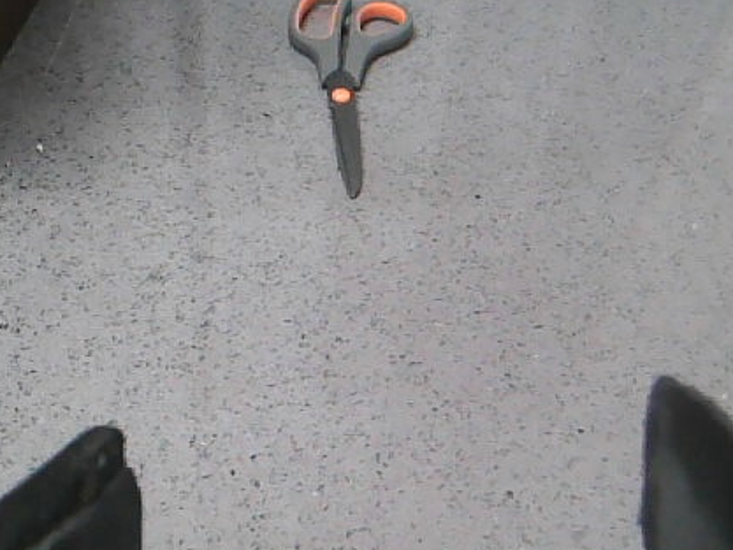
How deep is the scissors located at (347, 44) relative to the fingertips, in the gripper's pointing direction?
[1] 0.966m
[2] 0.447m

[2] 0.447m

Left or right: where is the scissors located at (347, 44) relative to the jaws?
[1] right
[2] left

[2] left

